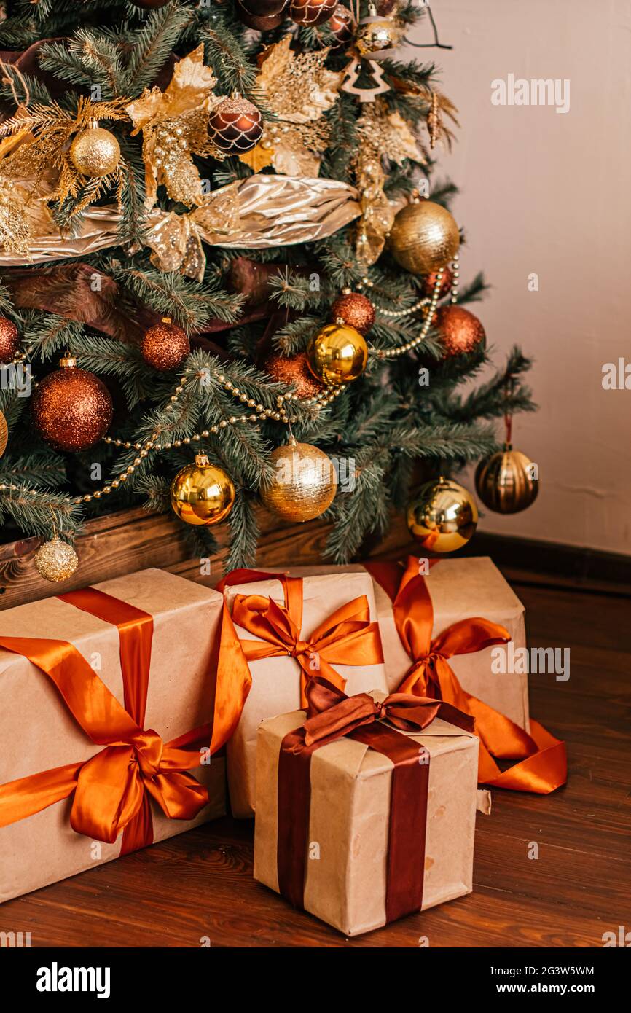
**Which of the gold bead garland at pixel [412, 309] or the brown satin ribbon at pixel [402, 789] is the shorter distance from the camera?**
brown satin ribbon

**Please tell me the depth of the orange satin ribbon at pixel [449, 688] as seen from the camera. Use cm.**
162.5

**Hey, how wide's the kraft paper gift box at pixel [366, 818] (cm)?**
18.6

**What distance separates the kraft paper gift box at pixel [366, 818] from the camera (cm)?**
136.3

